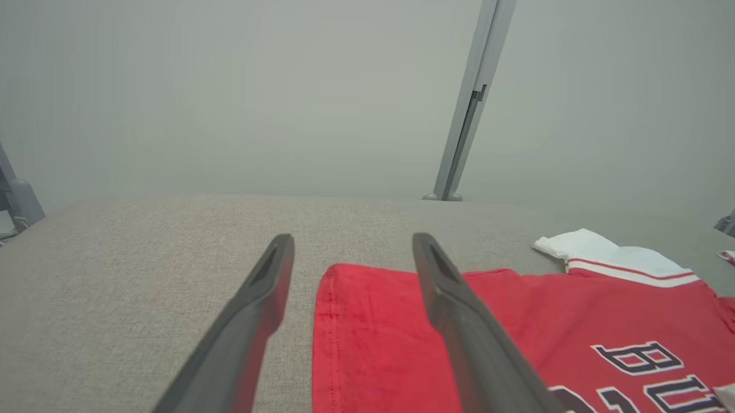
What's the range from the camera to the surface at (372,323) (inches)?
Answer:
8.9in
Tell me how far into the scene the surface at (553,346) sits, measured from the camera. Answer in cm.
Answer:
22.6cm
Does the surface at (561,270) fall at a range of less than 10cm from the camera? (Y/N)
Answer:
N
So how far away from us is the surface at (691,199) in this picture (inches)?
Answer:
35.2in
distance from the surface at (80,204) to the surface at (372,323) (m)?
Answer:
0.411m
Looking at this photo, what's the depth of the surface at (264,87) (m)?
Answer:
0.612m
